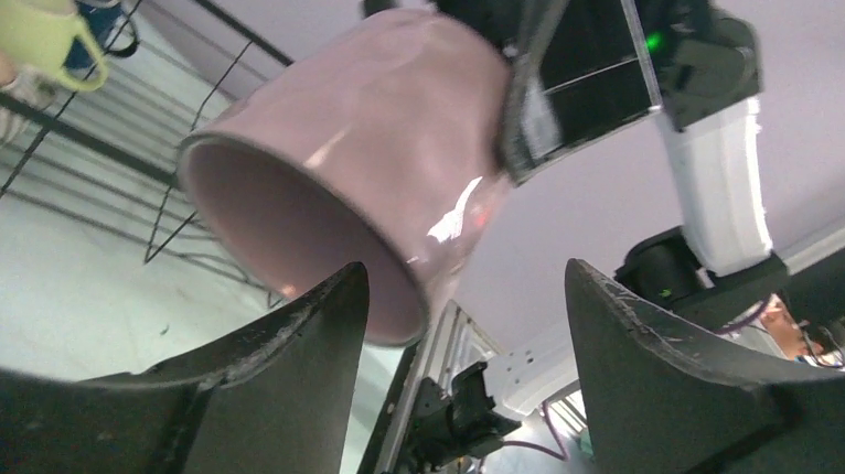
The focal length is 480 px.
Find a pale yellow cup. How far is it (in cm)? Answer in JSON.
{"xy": [43, 24], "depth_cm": 40.8}
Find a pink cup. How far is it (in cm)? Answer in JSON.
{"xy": [342, 171], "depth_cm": 11.2}
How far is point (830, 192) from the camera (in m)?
0.736
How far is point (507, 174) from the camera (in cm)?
14.3
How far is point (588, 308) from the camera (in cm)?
11.6
